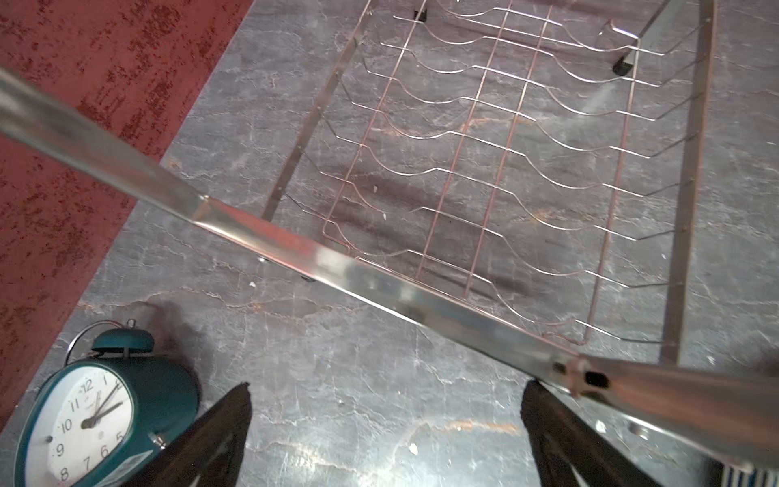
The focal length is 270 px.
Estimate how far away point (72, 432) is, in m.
0.186
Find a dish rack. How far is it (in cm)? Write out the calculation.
Location: (493, 163)
Opposite edges: (297, 139), (697, 182)
Size in the image = sqrt((697 - 297)^2 + (182 - 139)^2) = 402 px
Actual size ≈ 39.0 cm
Depth = focal length * actual size / size in the image = 270 * 39.0 / 402 = 26.2 cm
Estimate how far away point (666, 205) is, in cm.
25.1
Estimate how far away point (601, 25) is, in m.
0.311
